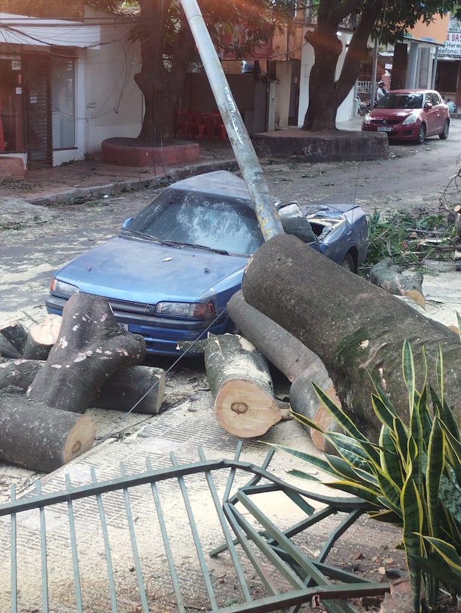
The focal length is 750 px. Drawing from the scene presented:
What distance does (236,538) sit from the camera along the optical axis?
3.76 m

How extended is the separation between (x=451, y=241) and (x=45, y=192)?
27.8 ft

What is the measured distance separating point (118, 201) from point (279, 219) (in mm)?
8541

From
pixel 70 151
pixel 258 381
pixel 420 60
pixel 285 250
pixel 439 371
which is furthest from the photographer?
pixel 420 60

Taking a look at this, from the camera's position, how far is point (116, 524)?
13.5ft

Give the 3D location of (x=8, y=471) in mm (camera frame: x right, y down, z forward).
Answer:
(-1490, 1106, 5047)

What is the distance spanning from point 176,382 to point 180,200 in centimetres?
243

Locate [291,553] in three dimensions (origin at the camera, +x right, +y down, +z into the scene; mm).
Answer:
(227, 922, 2801)

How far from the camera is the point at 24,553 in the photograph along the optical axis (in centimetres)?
385

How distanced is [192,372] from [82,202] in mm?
9227

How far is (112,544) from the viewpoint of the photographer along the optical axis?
3.92 m

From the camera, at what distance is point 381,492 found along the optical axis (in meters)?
2.82

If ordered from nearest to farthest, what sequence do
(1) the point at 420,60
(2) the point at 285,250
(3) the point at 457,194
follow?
(2) the point at 285,250, (3) the point at 457,194, (1) the point at 420,60

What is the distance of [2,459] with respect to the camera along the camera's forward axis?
511 cm

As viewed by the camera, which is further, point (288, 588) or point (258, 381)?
point (258, 381)

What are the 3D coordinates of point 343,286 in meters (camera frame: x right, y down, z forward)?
(0.60, -0.11, 4.02)

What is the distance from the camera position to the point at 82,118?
2064cm

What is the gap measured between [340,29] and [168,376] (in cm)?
2759

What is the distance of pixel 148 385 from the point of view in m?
5.85

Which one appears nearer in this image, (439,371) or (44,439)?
(439,371)

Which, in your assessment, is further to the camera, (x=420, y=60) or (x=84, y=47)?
(x=420, y=60)

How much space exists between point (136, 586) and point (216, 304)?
135 inches

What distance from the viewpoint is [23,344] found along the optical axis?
6617 mm
